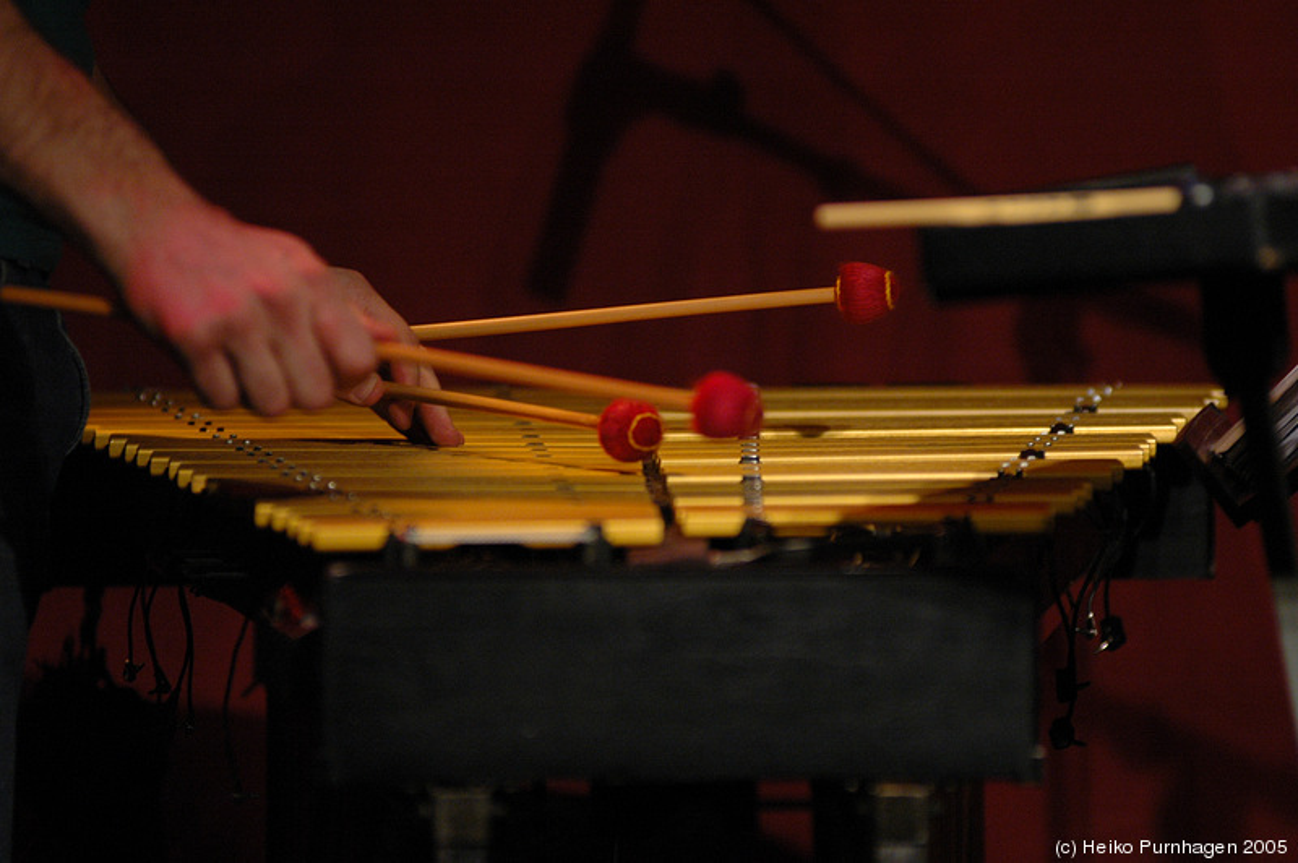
[INFO] the drumstick at pixel (846, 294) depth from viewpoint: 111.3 centimeters.
[INFO] point (46, 154) depth from viewpoint: 80.4 centimeters.
[INFO] point (737, 714) range from camera: 72.9 centimeters.
[INFO] point (774, 605) camera range: 73.1 centimeters.
[INFO] point (826, 709) camera range: 72.9 centimeters.
